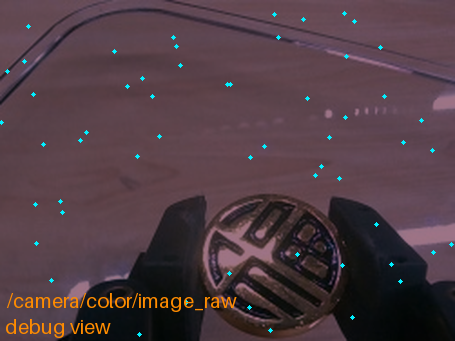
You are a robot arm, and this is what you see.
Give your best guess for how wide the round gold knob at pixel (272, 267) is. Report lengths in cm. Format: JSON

{"estimate_cm": 3.1}

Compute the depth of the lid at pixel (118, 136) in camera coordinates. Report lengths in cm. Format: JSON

{"estimate_cm": 18.7}

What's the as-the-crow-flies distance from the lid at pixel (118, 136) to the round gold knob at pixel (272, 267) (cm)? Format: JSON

{"estimate_cm": 12.8}

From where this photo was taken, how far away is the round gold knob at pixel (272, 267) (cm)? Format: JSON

{"estimate_cm": 8.7}

